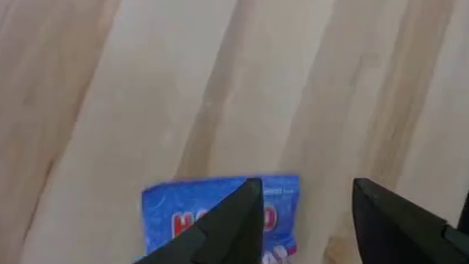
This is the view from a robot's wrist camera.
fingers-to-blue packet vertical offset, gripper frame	down 3 centimeters
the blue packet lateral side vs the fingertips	left
